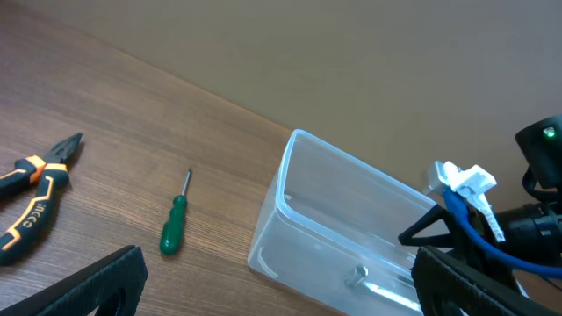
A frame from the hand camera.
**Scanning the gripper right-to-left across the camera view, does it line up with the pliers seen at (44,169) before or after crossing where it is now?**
after

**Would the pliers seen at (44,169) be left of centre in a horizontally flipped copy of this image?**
no

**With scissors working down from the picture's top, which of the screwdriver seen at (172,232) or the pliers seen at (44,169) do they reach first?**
the pliers

